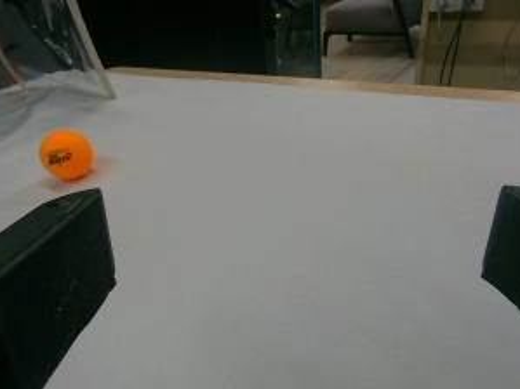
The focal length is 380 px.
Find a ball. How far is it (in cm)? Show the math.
Pixel: (66, 155)
Endpoints: (66, 131), (66, 179)
Size in the image = 179 - 131 = 48 px
Actual size ≈ 4.0 cm
Distance = focal length × actual size / size in the image = 380 × 4.0 / 48 = 31.7 cm
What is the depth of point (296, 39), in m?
2.048
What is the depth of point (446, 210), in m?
0.233
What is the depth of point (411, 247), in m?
0.209
